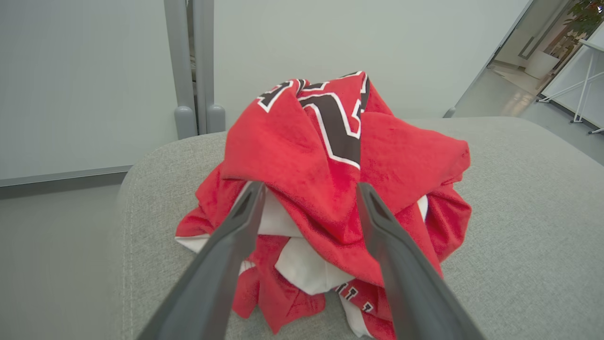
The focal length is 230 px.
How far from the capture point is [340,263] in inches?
4.60

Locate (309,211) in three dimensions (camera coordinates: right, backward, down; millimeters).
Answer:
(4, -116, 22)

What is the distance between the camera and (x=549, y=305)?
20.5 centimetres

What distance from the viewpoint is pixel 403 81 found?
0.739m

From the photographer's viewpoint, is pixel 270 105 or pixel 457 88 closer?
pixel 270 105

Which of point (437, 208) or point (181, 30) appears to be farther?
point (181, 30)

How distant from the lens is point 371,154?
150mm

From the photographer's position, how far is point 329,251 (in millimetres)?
116

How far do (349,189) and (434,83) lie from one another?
2.831ft

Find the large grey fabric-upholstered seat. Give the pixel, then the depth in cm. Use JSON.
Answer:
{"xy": [518, 189], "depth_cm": 34.1}

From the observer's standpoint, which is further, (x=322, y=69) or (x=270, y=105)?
(x=322, y=69)

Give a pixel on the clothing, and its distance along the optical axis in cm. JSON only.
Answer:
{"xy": [330, 155], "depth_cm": 13.4}

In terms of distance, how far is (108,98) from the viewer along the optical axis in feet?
1.455

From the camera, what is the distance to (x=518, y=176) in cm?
36.9

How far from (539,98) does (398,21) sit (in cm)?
374.1

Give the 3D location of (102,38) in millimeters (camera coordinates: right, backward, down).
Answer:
(-339, -379, -222)

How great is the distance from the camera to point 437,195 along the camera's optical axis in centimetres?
15.3

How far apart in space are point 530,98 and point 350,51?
12.055 ft

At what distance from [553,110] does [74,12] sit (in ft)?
14.120
